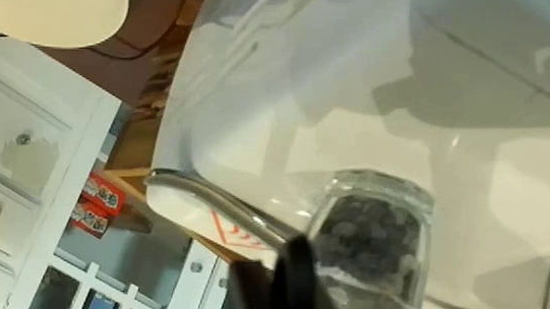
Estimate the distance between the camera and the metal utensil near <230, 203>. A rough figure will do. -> roughly 295mm
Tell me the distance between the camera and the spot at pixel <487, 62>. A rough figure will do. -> roughly 182mm
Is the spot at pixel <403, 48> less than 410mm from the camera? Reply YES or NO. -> YES
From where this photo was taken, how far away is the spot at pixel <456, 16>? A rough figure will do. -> roughly 173mm
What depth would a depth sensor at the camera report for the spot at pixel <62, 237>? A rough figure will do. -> roughly 1792mm
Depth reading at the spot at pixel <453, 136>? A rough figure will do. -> roughly 211mm
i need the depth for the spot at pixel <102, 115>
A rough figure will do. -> roughly 1806mm
